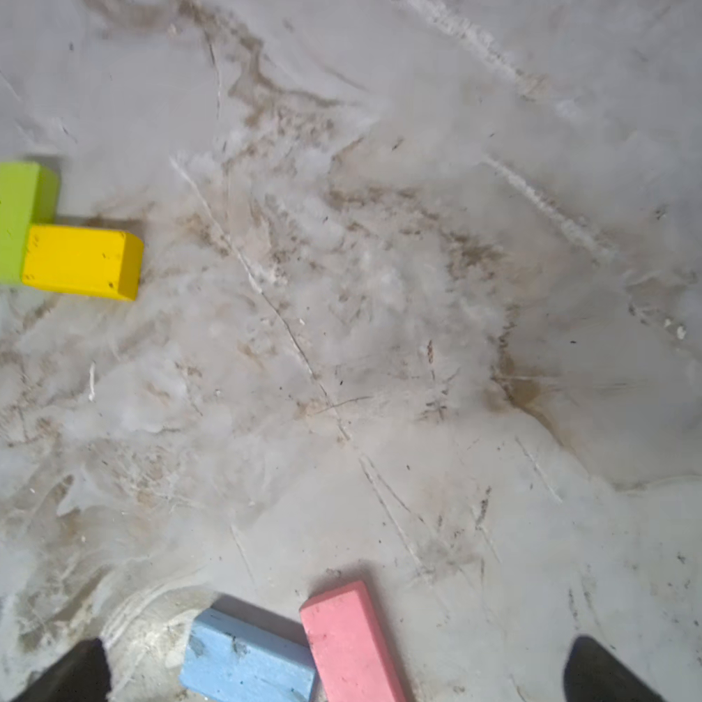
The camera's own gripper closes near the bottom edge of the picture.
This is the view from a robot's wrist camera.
Forward gap along the approach axis between gripper tips and the blue brick at (249, 672)?
A: 12.1 inches B: 5.8 inches C: 25.4 inches D: 2.8 inches
Answer:
D
How much should the claw move across and up or down to aim at the blue brick at (249, 672)?
A: 1.5 inches to the left; 4.1 inches up B: 1.5 inches to the right; 4.1 inches down C: 1.5 inches to the left; 4.1 inches down D: 1.5 inches to the right; 4.1 inches up
Answer:
C
